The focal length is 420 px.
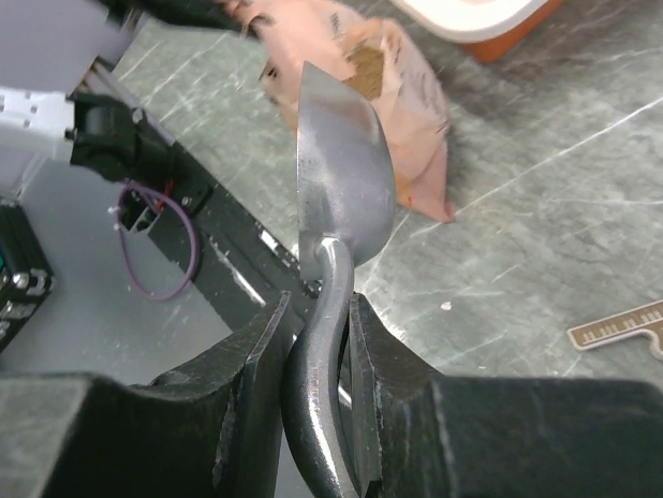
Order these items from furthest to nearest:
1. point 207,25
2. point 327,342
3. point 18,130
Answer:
1. point 18,130
2. point 207,25
3. point 327,342

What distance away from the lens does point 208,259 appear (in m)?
0.548

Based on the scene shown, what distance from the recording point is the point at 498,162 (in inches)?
16.60

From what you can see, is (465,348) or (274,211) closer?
(465,348)

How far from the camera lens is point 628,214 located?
14.44 inches

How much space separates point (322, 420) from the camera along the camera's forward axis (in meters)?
0.103

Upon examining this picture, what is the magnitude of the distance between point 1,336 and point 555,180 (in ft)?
2.584

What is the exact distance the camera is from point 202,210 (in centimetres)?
57.2

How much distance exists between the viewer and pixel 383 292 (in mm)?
448

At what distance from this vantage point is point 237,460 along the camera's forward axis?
0.070 m

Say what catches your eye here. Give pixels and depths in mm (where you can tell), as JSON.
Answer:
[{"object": "small ruler-like tag", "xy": [628, 325], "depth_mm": 346}, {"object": "bag", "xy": [398, 88]}]

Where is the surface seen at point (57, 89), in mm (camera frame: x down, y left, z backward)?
(-277, 476, -726)

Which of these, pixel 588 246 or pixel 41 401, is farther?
pixel 588 246

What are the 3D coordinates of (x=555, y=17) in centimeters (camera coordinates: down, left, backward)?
(-23.7, -23.0, -42.4)

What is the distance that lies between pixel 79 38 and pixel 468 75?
64.1 cm

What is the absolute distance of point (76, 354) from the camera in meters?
0.620

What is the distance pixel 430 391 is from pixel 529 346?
1.282ft

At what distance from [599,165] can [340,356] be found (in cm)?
37.4
